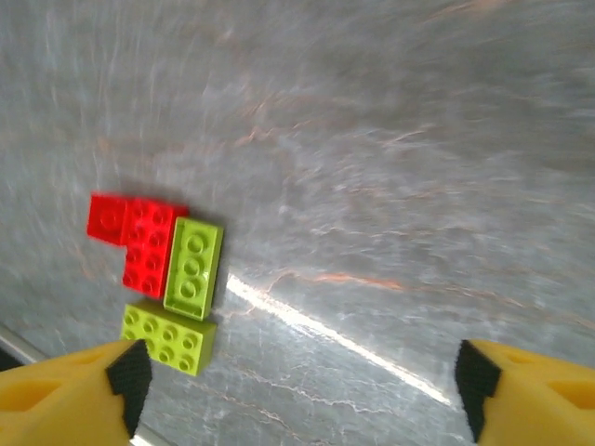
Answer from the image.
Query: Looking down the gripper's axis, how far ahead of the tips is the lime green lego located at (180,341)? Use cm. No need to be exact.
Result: 12 cm
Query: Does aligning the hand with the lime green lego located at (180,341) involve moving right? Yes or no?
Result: No
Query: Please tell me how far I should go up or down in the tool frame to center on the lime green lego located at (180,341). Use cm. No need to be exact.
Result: 11 cm down
